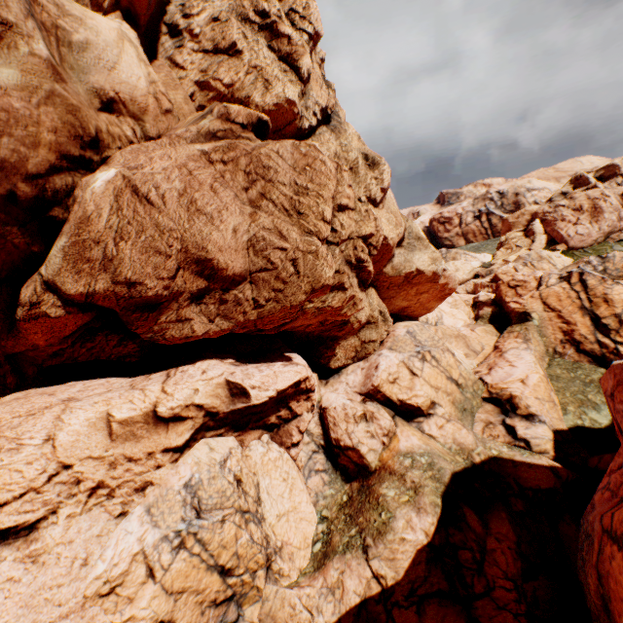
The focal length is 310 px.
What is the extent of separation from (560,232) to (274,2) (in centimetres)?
3528

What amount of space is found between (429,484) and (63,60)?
68.8 feet

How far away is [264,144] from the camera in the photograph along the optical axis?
13.9 metres

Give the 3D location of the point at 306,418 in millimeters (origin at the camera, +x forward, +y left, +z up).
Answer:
(16750, 288, -5732)

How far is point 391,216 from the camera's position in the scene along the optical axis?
734 inches

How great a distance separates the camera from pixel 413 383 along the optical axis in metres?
17.6

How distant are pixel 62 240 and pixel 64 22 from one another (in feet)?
23.6

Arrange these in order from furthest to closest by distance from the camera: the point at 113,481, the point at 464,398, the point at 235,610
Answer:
the point at 464,398
the point at 235,610
the point at 113,481

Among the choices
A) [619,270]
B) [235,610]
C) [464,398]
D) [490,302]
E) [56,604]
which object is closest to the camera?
[56,604]

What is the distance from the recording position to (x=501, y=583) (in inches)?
430

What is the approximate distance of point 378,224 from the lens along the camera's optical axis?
53.5 feet

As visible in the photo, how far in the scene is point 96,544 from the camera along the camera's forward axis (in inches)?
372

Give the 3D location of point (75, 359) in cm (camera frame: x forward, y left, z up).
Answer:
(1291, 978, -200)

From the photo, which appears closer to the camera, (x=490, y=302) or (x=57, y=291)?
(x=57, y=291)

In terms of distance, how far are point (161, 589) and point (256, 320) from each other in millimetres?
9295

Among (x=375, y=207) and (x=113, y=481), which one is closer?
(x=113, y=481)

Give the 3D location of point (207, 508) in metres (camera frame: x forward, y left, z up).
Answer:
(11.39, 3.79, -7.21)

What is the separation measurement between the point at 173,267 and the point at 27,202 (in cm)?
434

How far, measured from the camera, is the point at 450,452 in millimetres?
15766

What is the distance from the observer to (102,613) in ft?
29.5

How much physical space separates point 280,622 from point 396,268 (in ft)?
58.5

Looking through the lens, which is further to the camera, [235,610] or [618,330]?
[618,330]

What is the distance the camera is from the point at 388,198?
19125 mm
